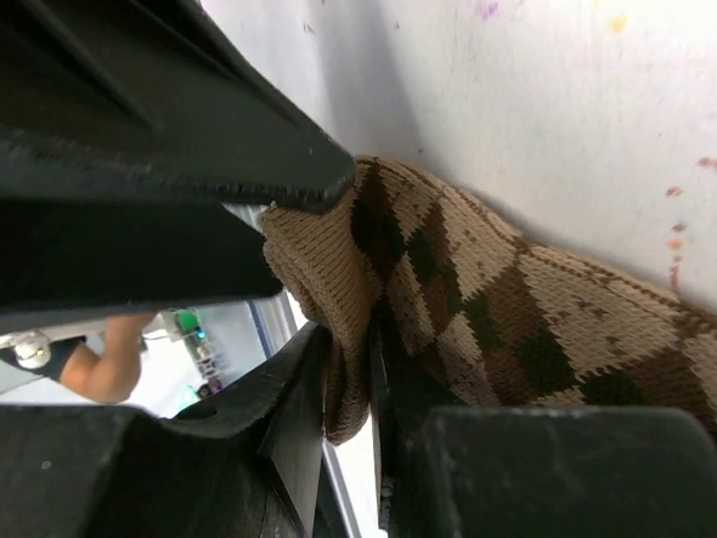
Which lies at a shorter distance from the camera: the spot at pixel (131, 431) or the spot at pixel (536, 74)?
a) the spot at pixel (536, 74)
b) the spot at pixel (131, 431)
=> b
Compute the depth of the spot at pixel (673, 17) in camera coordinates.
a) 6.1 cm
b) 2.8 cm
=> a
The spot at pixel (237, 175) and the spot at pixel (179, 194): distance?
a) 1.0 cm
b) 2.1 cm
=> a
